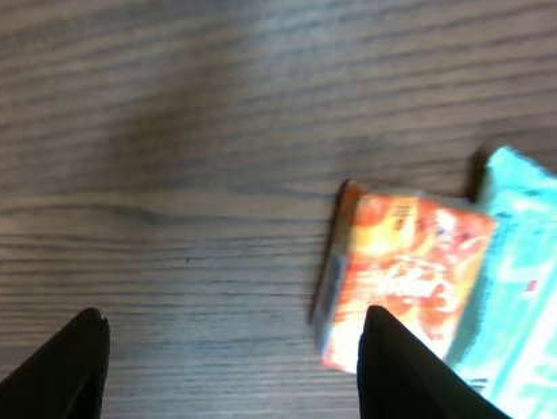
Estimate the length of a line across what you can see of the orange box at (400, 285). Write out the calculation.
True size ≈ 5.7 cm
Opposite edges: (321, 265), (465, 302)
Size in the image = √((465 − 321)² + (302 − 265)²) = 149 px
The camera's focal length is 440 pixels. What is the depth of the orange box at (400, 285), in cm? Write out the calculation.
Depth = focal length × true size ÷ size in the image = 440 × 5.7 ÷ 149 = 16.8 cm
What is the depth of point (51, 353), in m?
0.07
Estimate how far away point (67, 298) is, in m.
0.20
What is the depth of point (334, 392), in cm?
21.0
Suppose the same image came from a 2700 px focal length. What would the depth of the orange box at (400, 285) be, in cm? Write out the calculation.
Depth = focal length × true size ÷ size in the image = 2700 × 5.7 ÷ 149 = 103.3 cm
